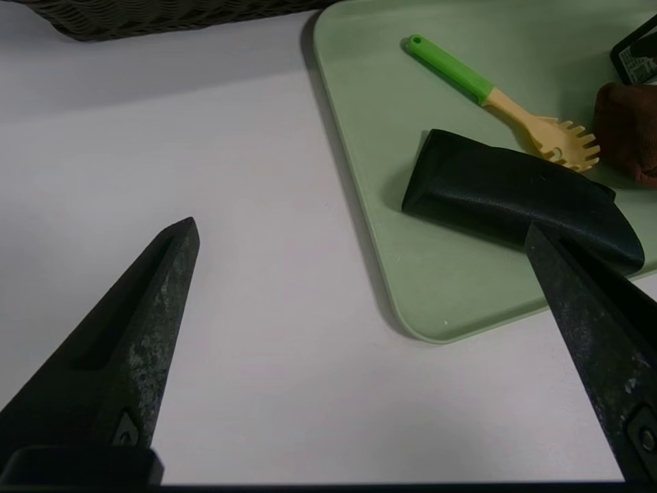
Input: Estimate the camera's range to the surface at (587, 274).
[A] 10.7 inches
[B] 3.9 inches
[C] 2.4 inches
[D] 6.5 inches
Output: [B] 3.9 inches
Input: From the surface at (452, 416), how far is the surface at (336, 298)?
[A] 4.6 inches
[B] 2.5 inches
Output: [A] 4.6 inches
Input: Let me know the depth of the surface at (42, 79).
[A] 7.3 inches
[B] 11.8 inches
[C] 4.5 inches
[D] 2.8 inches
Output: [B] 11.8 inches
